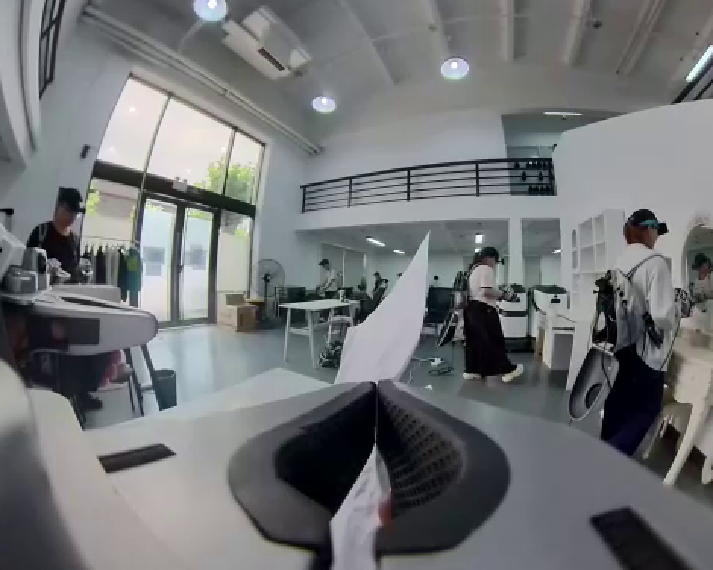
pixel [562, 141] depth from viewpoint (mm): 2954
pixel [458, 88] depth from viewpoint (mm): 4592
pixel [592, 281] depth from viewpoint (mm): 2234
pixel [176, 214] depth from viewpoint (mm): 4371
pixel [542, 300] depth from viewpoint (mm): 3269
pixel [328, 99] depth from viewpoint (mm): 4765
